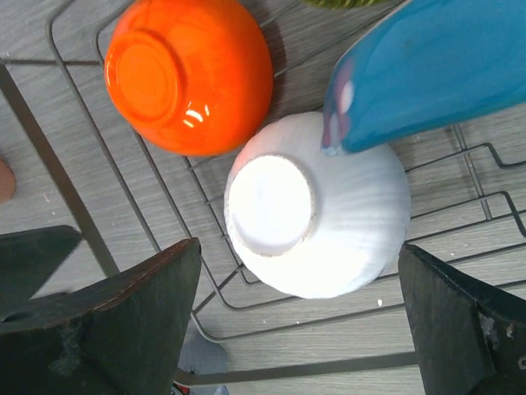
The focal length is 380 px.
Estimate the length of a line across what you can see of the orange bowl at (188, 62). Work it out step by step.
True span: about 10.0 cm
Edge pixels: (105, 78), (272, 78)
Span in pixels = 272 - 105 = 167 px
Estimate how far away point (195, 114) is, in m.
0.219
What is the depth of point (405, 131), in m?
0.080
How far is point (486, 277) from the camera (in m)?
0.262
